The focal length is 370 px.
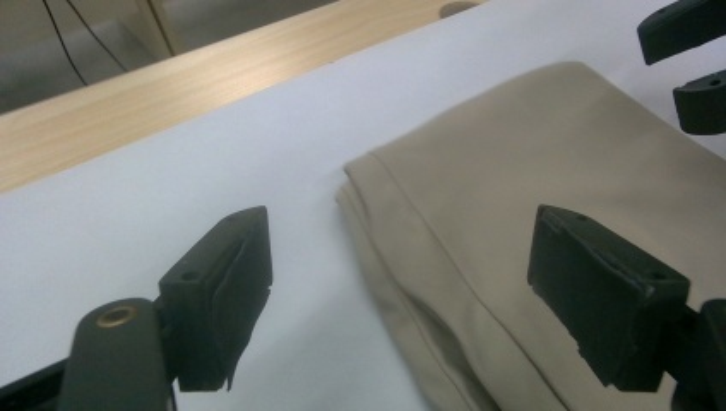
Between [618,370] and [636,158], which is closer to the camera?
[618,370]

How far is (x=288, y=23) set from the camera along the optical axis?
0.31 m

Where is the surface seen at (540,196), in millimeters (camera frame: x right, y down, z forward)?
(84, -4, 173)

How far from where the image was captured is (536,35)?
0.26m

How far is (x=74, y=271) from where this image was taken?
0.15 metres

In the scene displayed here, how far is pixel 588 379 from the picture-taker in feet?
0.42

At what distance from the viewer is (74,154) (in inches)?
8.72

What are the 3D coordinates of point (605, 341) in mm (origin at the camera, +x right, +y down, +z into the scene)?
(47, 26, 70)

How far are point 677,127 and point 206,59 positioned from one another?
309 mm

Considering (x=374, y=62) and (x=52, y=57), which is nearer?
(x=374, y=62)

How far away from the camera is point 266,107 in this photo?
0.21 m

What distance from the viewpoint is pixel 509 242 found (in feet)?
0.52

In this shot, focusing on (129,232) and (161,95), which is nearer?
(129,232)

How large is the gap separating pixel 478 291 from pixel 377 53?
172mm

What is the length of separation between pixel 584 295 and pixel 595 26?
27.6cm

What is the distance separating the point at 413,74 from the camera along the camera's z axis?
9.15 inches

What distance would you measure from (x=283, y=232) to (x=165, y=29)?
1301 mm
